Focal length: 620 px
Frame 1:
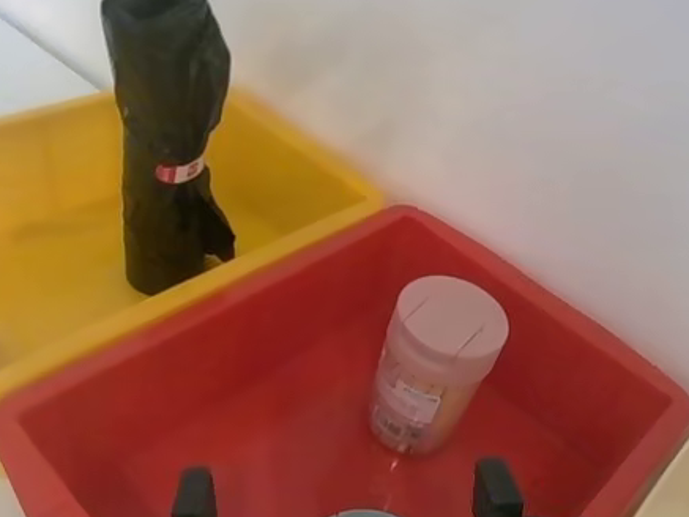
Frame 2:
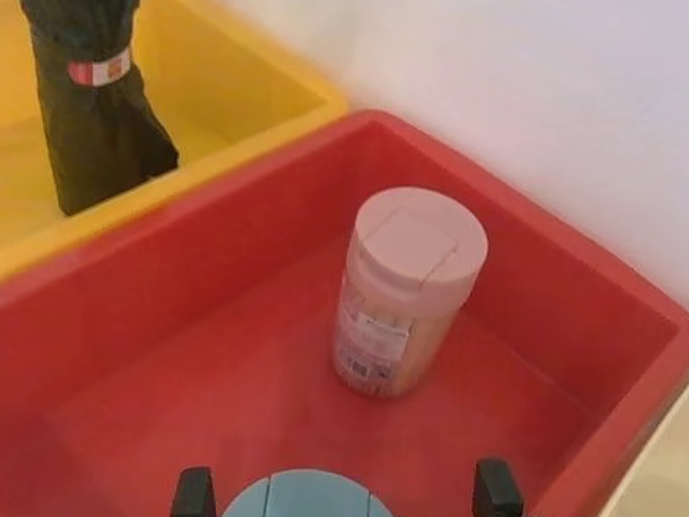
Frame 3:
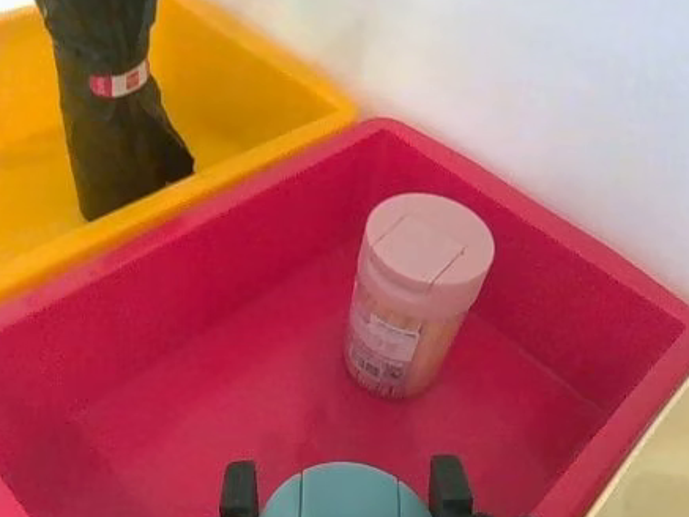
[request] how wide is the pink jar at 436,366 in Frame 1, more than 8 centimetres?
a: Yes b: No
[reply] b
